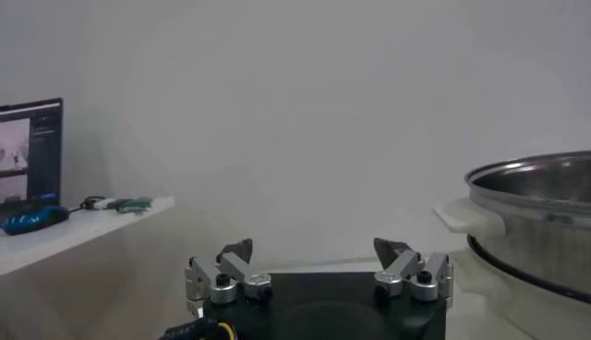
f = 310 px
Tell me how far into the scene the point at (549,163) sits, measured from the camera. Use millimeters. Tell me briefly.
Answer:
Looking through the camera, the point at (549,163) is about 411 mm away.
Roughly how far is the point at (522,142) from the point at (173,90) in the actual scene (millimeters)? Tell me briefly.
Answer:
The point at (522,142) and the point at (173,90) are 772 mm apart.
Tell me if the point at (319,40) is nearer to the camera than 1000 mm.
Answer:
Yes.
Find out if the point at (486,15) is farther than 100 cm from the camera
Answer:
No.
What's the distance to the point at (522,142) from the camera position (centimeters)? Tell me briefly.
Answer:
The z-distance from the camera to the point at (522,142) is 61.5 cm.
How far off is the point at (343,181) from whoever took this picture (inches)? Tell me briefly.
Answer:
Measured from the camera, the point at (343,181) is 26.9 in away.
